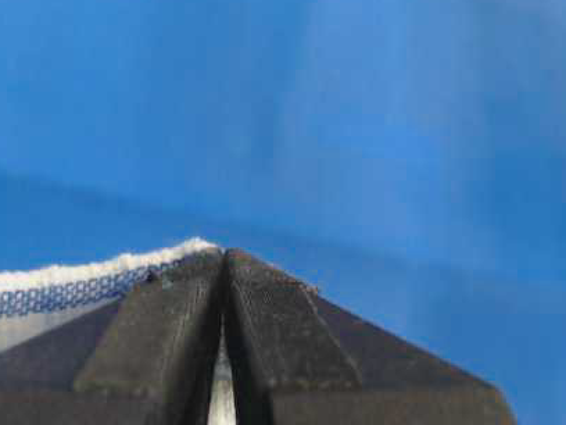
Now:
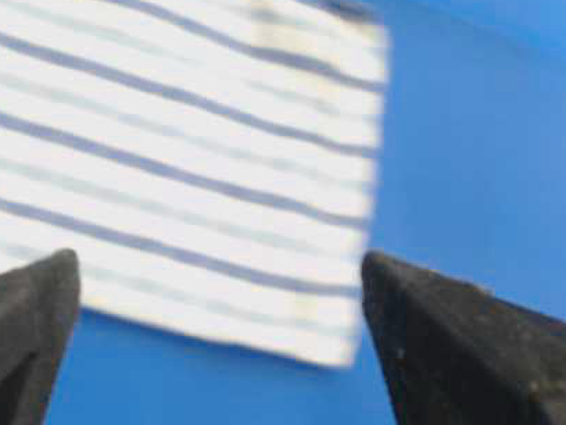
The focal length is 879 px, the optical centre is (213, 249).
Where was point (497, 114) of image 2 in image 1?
hidden
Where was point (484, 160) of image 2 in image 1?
hidden
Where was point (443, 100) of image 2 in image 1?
hidden
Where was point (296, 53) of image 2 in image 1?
hidden
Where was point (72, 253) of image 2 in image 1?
moved
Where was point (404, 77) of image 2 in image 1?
hidden
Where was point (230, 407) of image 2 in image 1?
out of view
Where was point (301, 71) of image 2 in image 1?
hidden
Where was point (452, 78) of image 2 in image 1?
hidden
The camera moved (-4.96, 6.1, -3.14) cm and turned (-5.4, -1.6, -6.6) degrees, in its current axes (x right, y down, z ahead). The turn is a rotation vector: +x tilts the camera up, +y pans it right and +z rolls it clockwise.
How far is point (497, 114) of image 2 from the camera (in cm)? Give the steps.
Same point in image 1: hidden, so can't triangulate
Depth by eye: about 35.2 cm
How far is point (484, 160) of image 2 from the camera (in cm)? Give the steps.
Same point in image 1: hidden, so can't triangulate
Depth by eye: about 34.6 cm
